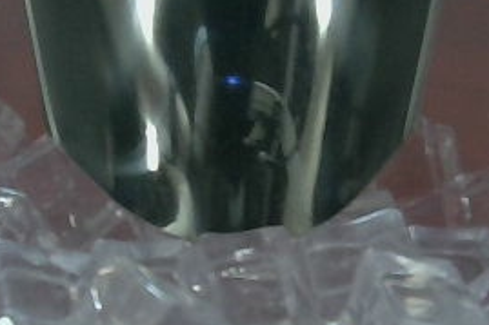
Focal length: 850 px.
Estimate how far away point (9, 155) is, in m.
0.210
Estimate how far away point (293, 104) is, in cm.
13.9
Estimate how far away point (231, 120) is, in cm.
13.9
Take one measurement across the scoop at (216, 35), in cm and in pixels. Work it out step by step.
Real span ≈ 7.0 cm
Edges: (33, 35), (428, 35)
Span in the image = 428 - 33 = 395 px
